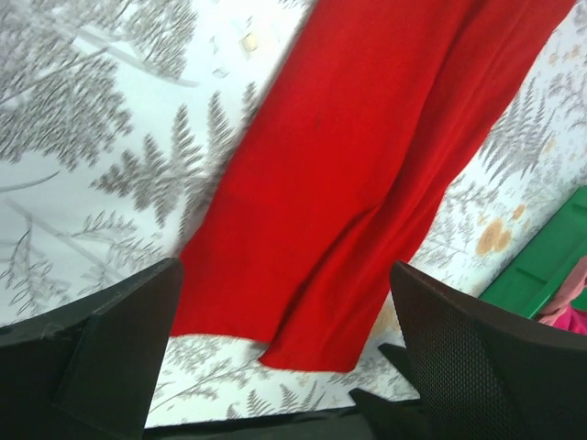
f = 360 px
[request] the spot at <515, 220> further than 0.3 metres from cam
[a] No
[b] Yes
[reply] [b]
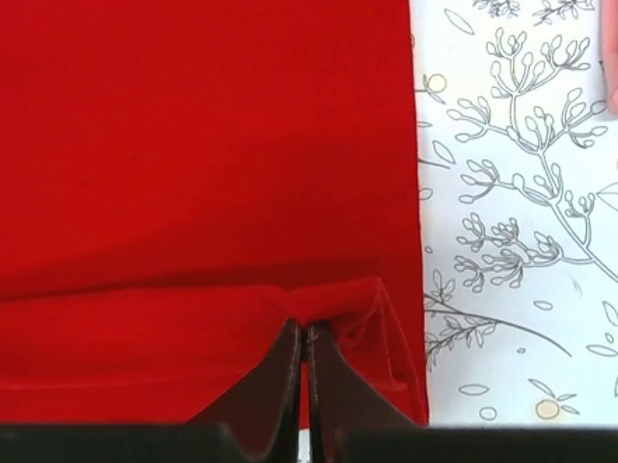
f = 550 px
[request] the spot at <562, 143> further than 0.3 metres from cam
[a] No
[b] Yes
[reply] [a]
